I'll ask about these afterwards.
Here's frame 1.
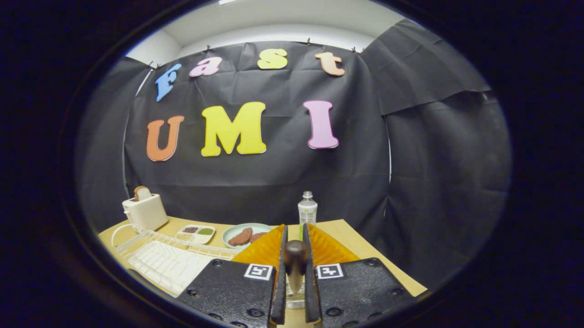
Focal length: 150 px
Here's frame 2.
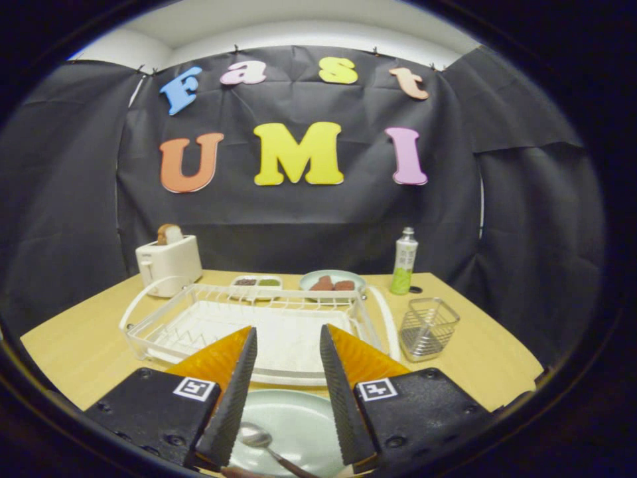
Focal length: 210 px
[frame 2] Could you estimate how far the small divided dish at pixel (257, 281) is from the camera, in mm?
I'd say 635mm.
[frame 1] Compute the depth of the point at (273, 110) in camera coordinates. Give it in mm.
Estimated at 702mm.
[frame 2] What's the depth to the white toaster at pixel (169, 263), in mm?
Maybe 452mm.
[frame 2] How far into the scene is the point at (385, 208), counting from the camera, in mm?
Roughly 828mm from the viewpoint.
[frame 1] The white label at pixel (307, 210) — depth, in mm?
Depth: 415mm.
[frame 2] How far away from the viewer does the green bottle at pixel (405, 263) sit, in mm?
It's about 555mm away.
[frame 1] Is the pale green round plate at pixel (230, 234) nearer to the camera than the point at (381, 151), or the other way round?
It's the pale green round plate at pixel (230, 234).
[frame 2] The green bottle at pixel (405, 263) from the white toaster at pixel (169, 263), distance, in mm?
Best guess: 632mm.
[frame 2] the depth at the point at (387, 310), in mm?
Its depth is about 264mm.
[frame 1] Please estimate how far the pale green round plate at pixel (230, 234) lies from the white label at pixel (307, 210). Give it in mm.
Estimated: 322mm.
